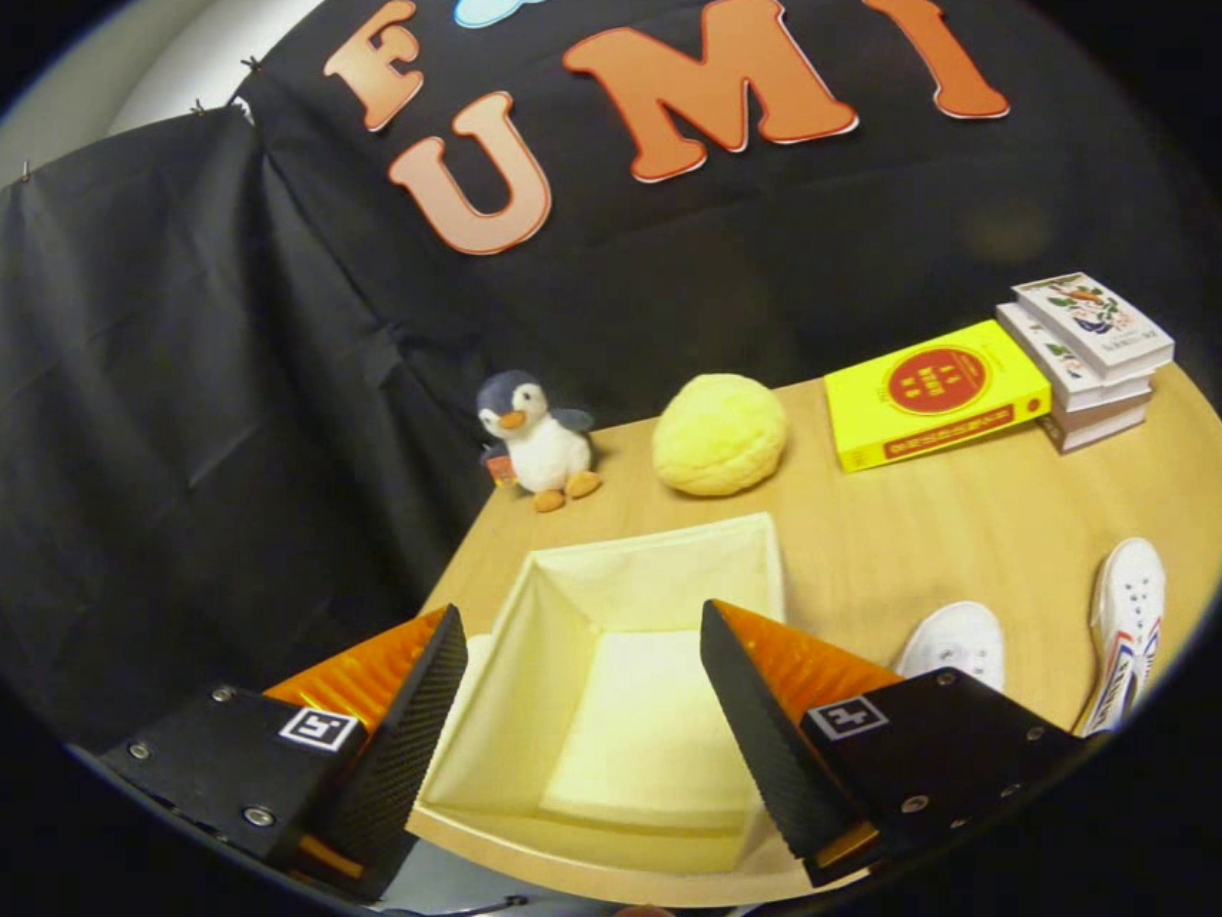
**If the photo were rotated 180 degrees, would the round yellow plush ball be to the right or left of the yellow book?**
right

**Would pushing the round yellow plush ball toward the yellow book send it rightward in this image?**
yes

